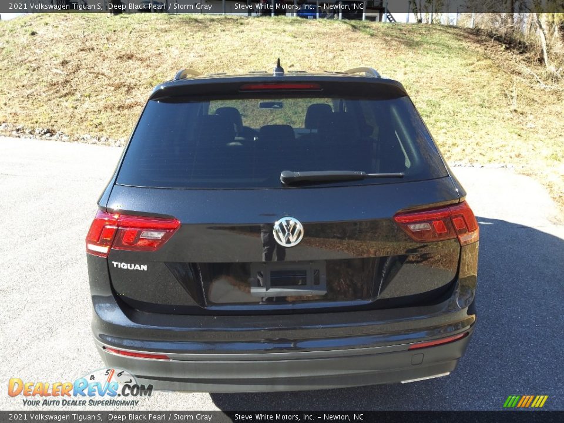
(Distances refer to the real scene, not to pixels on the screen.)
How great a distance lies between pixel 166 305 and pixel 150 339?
160 mm

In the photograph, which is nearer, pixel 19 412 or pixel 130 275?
pixel 130 275

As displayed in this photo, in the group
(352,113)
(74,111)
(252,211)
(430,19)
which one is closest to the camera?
(252,211)

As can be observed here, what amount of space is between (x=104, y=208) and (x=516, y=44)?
27.9 metres

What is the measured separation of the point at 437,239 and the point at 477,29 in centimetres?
2995

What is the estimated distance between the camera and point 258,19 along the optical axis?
94.5ft

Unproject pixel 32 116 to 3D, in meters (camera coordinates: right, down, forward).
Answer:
(-8.70, -3.30, 16.91)

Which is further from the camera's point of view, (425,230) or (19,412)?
(19,412)

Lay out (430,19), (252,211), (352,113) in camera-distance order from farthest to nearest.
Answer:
(430,19) → (352,113) → (252,211)

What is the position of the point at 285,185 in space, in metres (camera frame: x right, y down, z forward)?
(0.01, -0.12, 2.17)

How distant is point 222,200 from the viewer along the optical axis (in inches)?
83.9

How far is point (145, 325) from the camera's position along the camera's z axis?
217cm

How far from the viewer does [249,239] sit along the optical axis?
2.08m

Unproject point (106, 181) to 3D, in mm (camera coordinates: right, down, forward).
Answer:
(-3086, -520, 8516)

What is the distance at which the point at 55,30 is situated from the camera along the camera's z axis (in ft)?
84.0

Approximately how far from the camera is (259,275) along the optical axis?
2.14 meters

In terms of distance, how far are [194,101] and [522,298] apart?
3.25 m

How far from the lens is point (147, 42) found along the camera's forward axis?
2439cm

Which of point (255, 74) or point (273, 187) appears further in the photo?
point (255, 74)

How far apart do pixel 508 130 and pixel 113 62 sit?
665 inches

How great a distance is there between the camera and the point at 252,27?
2706cm

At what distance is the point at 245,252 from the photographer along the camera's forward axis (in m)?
2.09

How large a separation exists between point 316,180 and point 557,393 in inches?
80.3
